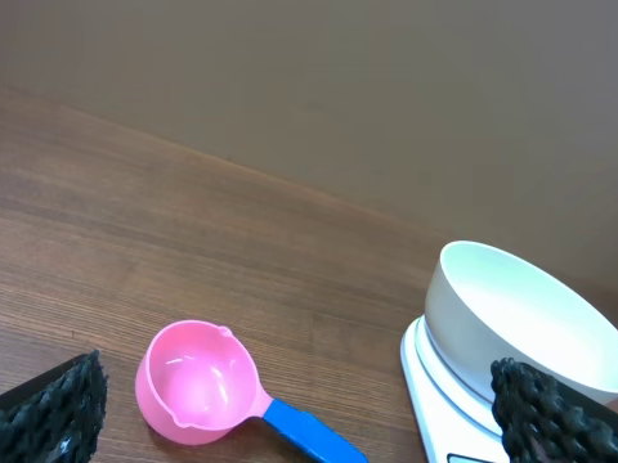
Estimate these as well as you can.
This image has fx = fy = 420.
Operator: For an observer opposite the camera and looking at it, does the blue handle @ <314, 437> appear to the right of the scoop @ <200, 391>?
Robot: no
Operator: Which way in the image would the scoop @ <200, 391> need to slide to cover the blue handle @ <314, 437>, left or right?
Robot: right
